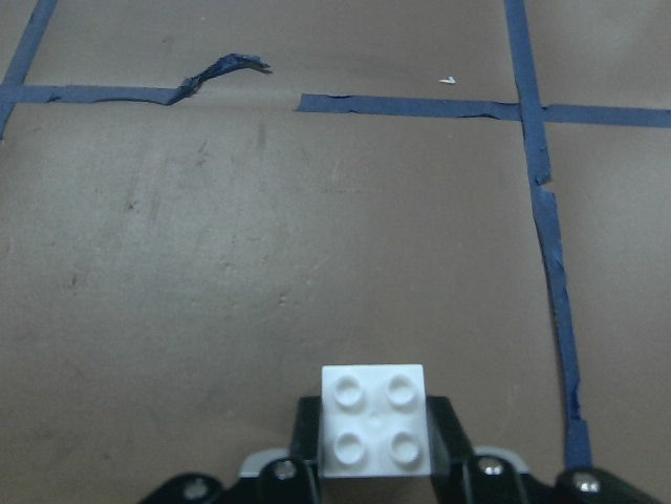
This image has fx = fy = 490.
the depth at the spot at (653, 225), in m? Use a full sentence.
From the lens, the spot at (653, 225) is about 0.199 meters away.

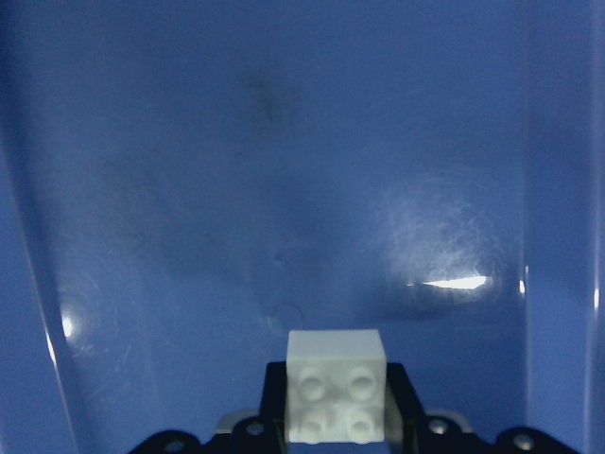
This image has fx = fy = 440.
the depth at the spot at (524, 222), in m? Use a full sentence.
From the lens, the spot at (524, 222) is about 0.189 meters away.

